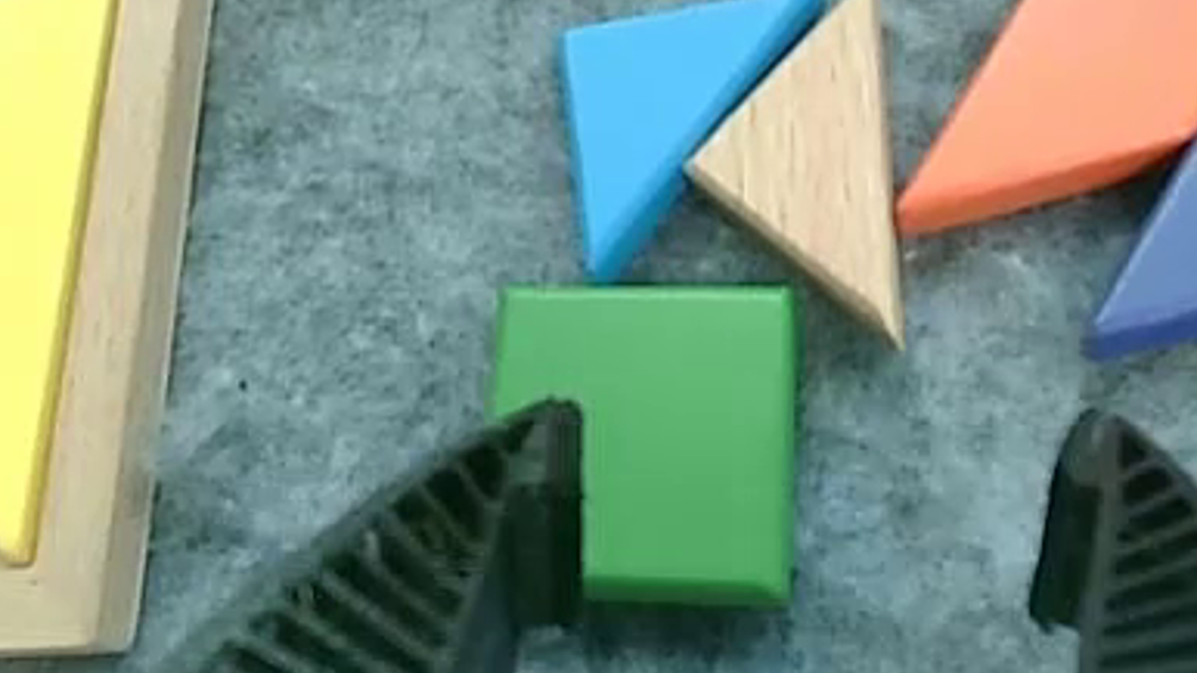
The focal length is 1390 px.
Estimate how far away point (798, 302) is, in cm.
16.5
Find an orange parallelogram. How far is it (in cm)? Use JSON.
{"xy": [1117, 51], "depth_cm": 16.0}
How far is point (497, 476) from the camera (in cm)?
11.3
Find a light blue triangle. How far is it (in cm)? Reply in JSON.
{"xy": [649, 82], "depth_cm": 17.2}
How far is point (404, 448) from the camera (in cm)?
16.9
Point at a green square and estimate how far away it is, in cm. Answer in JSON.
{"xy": [677, 376], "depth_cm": 15.6}
